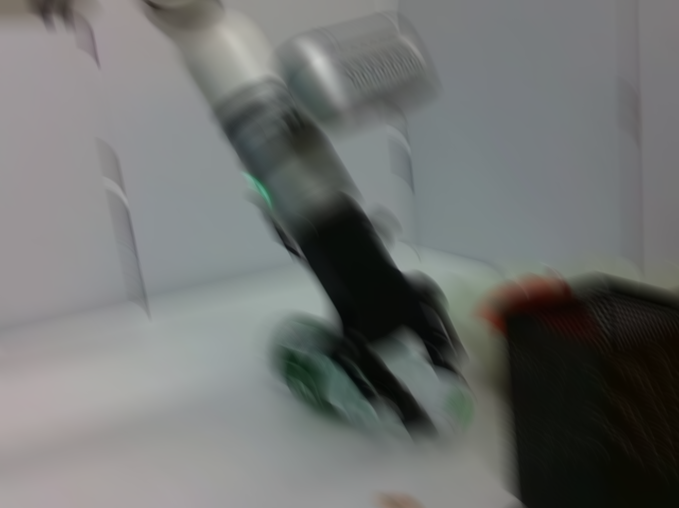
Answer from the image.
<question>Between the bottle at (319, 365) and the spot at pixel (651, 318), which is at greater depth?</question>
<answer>The bottle at (319, 365)</answer>
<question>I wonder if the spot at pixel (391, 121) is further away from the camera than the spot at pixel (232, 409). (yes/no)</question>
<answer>Yes</answer>
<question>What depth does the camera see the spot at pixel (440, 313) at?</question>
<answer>Approx. 409 mm</answer>
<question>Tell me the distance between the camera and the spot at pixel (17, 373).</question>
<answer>Approx. 652 mm</answer>
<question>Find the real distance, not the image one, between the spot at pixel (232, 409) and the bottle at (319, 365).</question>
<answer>Approx. 98 mm</answer>
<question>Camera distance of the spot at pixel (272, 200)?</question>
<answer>Approx. 385 mm</answer>
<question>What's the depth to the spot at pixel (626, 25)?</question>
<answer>Approx. 578 mm</answer>
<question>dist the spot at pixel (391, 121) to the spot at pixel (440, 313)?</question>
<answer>Approx. 579 mm</answer>
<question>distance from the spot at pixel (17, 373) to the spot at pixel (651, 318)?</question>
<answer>Approx. 589 mm</answer>
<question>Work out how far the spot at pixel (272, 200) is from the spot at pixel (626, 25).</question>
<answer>Approx. 391 mm</answer>
